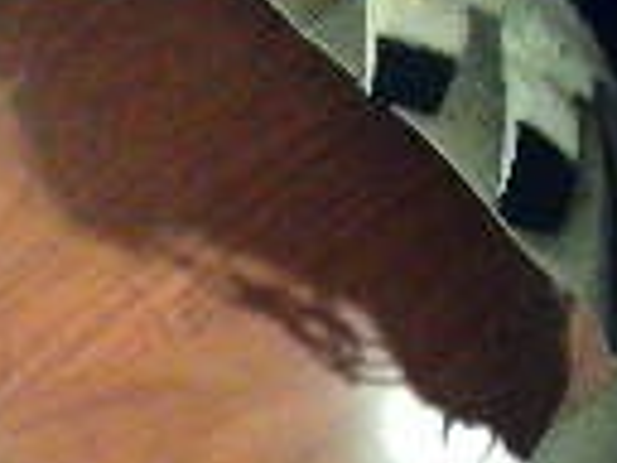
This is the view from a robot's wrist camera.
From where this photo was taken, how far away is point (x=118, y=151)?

104 millimetres

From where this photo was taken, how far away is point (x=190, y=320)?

108 millimetres

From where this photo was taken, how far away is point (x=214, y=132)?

108 millimetres

